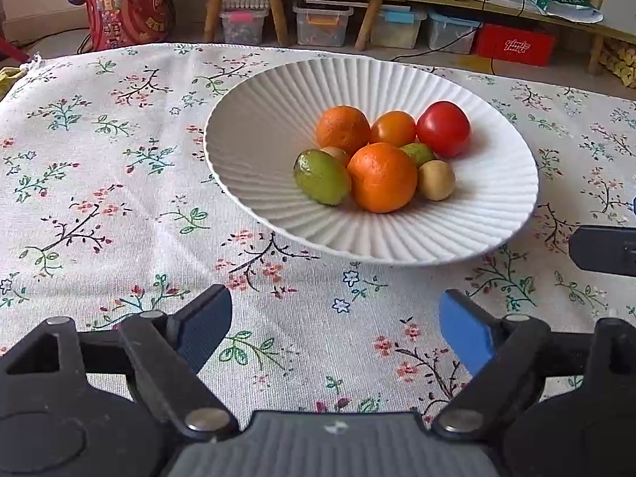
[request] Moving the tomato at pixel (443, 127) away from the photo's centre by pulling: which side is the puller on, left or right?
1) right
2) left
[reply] 1
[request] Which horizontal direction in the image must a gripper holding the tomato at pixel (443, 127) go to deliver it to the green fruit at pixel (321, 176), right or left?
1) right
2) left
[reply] 2
